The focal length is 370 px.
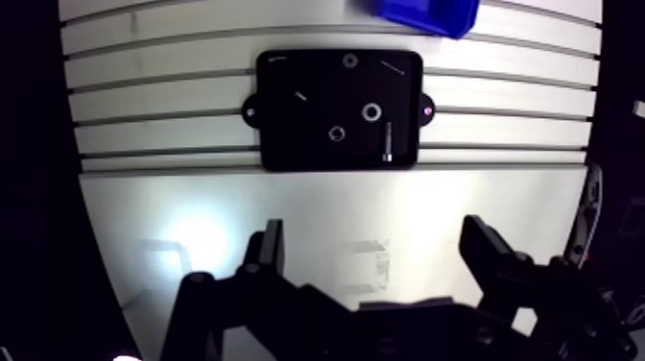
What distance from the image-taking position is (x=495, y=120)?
457mm

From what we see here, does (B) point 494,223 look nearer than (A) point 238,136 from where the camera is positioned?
No

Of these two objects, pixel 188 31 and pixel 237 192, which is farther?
pixel 237 192

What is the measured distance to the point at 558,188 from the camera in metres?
0.483

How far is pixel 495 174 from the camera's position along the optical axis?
478 millimetres

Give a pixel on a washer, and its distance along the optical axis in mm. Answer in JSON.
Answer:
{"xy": [371, 113], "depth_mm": 449}

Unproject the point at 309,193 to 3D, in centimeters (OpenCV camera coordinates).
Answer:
(0.1, 1.2, 48.9)

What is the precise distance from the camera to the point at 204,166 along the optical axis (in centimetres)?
48.5

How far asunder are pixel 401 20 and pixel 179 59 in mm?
274

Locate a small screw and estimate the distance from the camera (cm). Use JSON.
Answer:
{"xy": [300, 95], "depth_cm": 43.7}

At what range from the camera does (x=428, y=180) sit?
48.3cm

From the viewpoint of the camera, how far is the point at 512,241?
521mm

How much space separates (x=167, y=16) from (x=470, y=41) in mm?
386

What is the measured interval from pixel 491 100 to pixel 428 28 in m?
0.144

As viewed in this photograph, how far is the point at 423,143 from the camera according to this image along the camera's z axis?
47.6 centimetres

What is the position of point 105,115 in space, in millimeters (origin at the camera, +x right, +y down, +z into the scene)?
(-284, -96, 451)

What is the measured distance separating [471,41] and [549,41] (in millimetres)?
129

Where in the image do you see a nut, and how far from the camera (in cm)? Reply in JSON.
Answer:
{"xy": [337, 134], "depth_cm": 45.6}

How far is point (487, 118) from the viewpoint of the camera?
456mm
